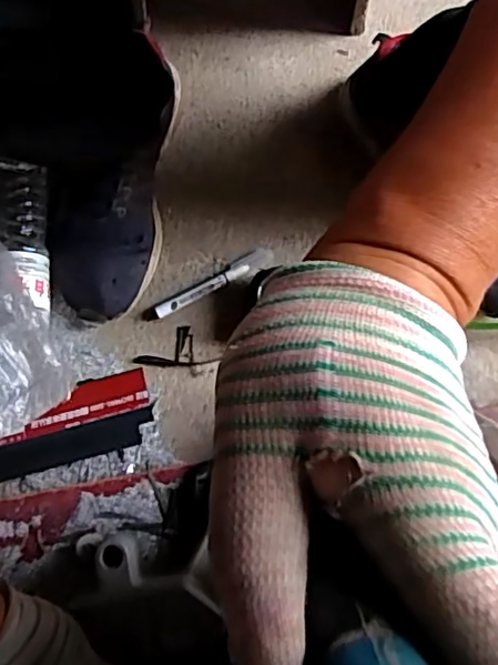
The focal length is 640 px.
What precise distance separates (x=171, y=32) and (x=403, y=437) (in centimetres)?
63.8

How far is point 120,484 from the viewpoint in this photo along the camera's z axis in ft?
1.761

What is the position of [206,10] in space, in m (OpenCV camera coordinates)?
(-0.050, -0.365, 0.690)

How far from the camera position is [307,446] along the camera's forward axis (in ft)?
0.568

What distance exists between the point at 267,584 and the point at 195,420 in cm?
42.8

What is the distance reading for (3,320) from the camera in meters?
0.449

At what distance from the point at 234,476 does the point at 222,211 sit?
0.489 metres

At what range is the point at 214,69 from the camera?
68.0 centimetres

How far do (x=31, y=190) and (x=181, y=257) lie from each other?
6.22 inches

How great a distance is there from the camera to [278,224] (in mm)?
633

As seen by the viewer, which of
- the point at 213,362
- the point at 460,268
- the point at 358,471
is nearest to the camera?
the point at 358,471

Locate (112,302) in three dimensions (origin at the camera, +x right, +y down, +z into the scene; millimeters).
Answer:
(-129, -29, 580)

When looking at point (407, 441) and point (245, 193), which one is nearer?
point (407, 441)

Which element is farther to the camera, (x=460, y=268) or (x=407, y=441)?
(x=460, y=268)

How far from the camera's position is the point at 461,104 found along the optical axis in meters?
0.211

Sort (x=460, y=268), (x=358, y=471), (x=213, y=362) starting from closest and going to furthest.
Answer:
(x=358, y=471), (x=460, y=268), (x=213, y=362)

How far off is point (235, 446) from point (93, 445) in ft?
1.283

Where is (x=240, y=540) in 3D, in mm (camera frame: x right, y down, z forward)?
(-3, 53, 168)

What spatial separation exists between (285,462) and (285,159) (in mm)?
531

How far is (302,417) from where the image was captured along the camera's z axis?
0.176 m

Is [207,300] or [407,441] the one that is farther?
[207,300]

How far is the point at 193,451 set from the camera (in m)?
0.580

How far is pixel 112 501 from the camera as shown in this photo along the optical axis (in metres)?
0.529
